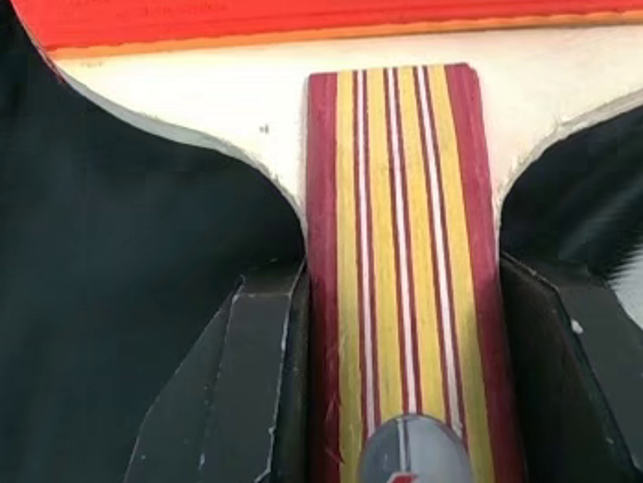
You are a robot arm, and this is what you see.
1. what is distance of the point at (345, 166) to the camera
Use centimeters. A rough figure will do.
9 cm
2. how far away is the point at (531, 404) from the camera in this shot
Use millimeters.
79 mm
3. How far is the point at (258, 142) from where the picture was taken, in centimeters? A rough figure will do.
10 cm
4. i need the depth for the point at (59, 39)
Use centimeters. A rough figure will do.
11 cm
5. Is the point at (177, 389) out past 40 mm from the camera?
yes
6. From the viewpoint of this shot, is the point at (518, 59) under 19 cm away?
yes
